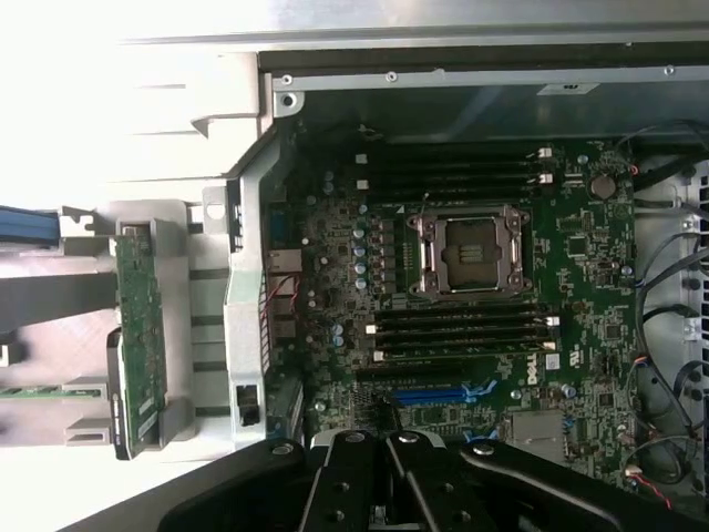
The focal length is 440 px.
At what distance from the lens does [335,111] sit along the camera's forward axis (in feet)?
0.871

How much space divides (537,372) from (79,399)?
1.272ft

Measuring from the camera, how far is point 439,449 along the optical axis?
4.04 inches

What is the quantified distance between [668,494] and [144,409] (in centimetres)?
43.2

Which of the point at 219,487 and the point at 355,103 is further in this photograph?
the point at 355,103

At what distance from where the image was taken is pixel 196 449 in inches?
14.81

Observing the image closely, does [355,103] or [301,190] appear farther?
[301,190]

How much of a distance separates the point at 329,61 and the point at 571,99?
0.157 meters

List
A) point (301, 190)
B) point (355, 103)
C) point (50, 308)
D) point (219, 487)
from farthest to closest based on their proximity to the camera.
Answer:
point (301, 190) > point (50, 308) > point (355, 103) > point (219, 487)

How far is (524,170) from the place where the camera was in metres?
0.356

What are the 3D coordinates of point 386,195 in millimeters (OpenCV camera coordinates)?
(26, -61, 356)

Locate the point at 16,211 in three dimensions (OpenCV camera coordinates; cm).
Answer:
(-22.3, -4.0, 28.5)

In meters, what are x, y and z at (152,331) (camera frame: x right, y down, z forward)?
(-0.154, 0.047, 0.332)

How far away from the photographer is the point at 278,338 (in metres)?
0.346

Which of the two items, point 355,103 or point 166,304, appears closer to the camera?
point 355,103

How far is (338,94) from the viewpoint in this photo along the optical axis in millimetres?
215

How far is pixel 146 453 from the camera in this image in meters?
0.376

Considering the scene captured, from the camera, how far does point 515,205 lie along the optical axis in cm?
36.0

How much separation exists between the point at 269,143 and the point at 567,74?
15.1 centimetres

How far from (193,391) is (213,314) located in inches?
2.73

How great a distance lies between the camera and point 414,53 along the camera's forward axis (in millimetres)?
206

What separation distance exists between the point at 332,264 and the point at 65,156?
0.809 feet

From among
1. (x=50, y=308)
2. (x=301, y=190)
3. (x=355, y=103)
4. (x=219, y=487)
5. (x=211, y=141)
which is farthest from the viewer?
(x=301, y=190)
